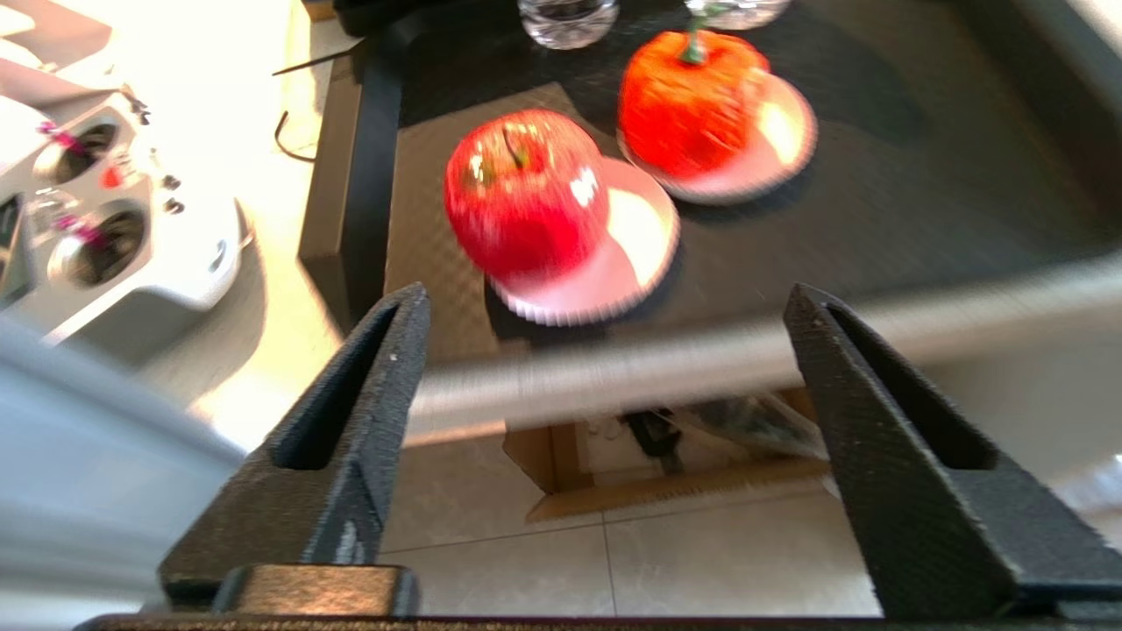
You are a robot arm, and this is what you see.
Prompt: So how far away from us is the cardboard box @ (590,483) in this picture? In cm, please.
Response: 92.9 cm.

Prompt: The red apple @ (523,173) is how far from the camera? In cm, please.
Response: About 24.6 cm from the camera.

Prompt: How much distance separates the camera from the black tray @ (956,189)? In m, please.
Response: The black tray @ (956,189) sits about 0.304 m away.

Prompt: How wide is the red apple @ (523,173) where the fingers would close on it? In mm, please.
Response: It's about 73 mm across.

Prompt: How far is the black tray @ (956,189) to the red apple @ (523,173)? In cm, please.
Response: 23.9 cm or so.

